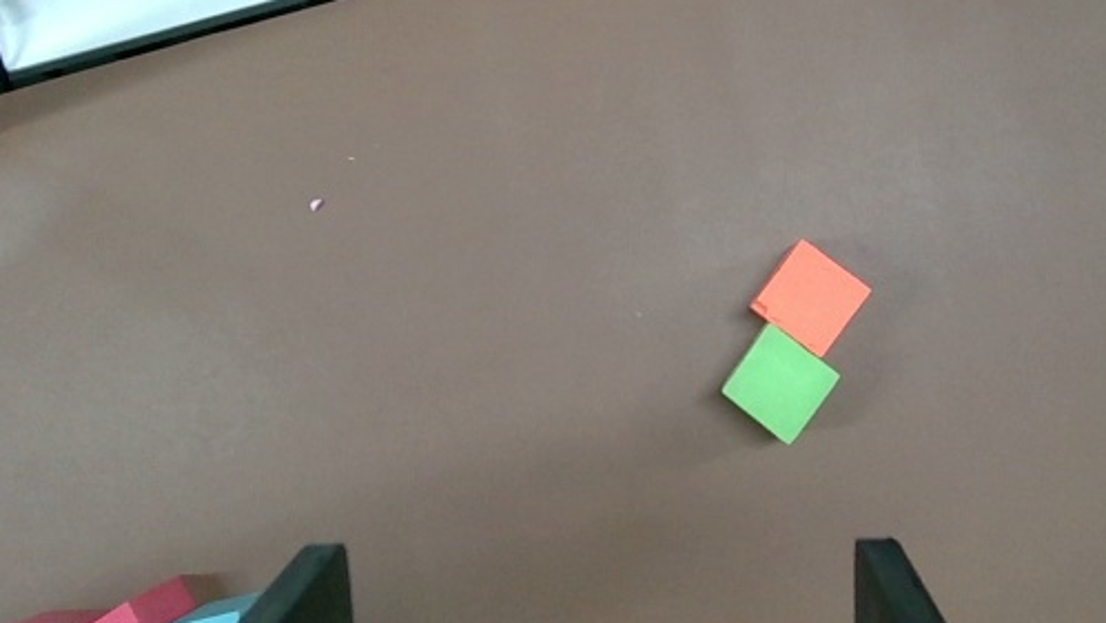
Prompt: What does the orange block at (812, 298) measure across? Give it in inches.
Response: 2.3

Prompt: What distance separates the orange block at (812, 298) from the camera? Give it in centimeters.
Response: 58.6

